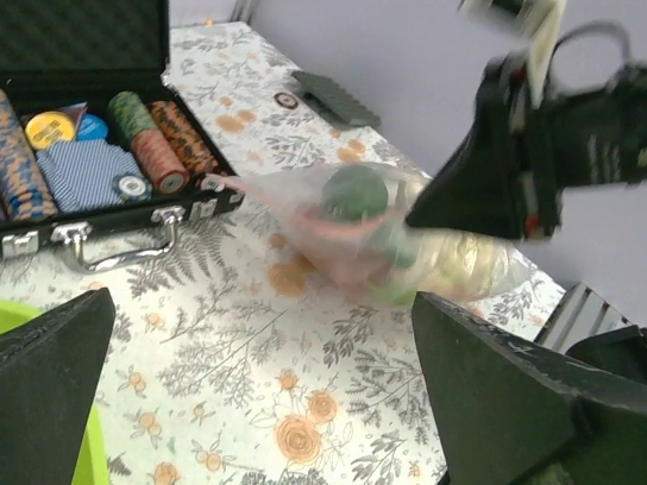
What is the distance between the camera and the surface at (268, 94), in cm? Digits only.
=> 79.0
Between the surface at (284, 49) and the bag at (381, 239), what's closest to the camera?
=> bag at (381, 239)
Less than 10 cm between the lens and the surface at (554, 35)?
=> No.
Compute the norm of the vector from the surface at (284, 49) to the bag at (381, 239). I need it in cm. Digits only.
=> 64.1
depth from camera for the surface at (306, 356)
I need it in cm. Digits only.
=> 49.4
